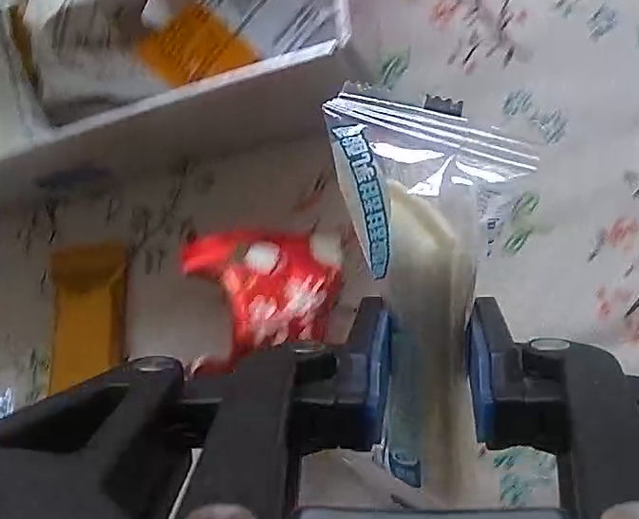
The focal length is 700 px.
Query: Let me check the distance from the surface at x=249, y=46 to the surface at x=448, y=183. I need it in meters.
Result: 0.137 meters
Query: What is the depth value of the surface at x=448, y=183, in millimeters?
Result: 134 millimeters
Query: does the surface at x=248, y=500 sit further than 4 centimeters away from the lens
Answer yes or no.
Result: Yes
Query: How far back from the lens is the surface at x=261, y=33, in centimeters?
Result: 24.5 centimeters
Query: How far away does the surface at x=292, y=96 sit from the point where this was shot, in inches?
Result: 8.7 inches
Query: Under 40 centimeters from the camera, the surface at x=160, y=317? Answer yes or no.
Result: Yes
